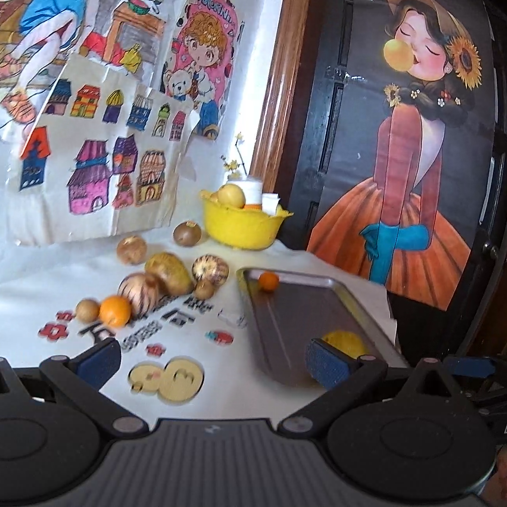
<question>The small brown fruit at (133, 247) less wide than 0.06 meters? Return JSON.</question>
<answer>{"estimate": true}</answer>
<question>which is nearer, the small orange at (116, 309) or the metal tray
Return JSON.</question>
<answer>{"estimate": "small orange"}</answer>
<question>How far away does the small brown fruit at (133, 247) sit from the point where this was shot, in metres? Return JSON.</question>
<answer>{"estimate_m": 0.436}</answer>
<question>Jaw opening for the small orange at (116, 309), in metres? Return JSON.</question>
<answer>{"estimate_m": 0.033}</answer>
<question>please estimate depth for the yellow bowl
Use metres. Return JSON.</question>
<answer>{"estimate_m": 0.597}</answer>
